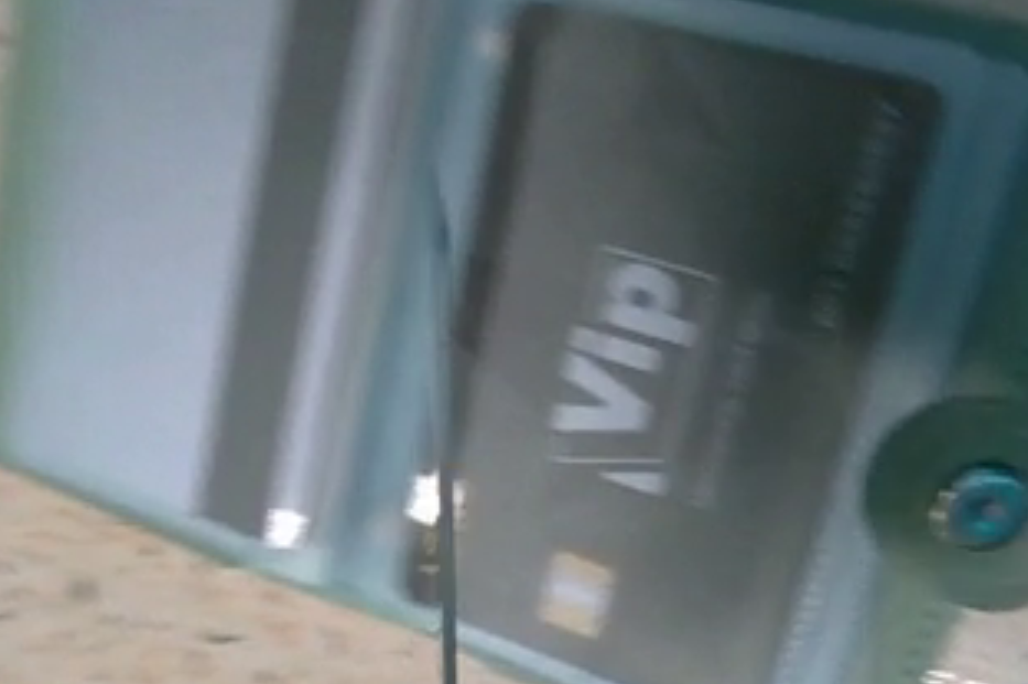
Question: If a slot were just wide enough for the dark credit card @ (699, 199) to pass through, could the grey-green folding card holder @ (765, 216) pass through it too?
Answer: no

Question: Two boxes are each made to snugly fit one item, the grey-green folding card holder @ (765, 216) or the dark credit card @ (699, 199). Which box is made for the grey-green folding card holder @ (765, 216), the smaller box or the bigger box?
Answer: the bigger box

